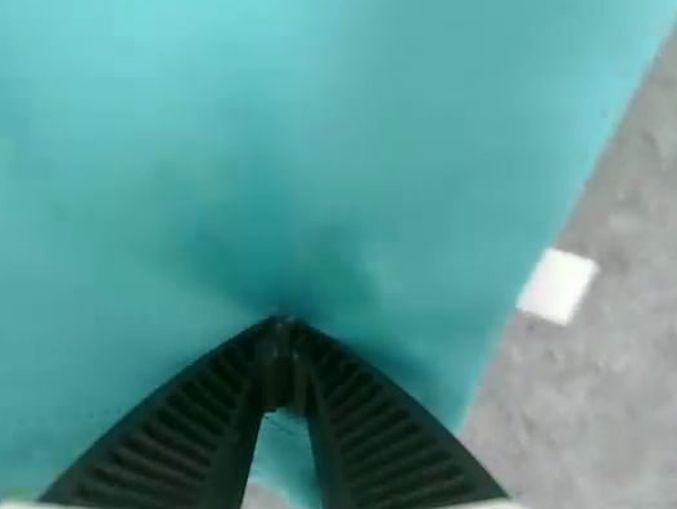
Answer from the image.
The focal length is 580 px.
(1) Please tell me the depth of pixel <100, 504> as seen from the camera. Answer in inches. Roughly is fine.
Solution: approx. 3 inches
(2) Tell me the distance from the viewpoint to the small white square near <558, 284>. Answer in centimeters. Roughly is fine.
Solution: approx. 16 centimeters
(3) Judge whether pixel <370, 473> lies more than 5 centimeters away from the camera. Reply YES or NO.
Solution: YES
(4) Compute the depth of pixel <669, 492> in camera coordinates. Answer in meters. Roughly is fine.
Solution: approx. 0.19 meters
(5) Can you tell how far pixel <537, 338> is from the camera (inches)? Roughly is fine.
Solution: approx. 6 inches
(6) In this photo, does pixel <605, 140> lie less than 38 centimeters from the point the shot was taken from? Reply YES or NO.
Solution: YES
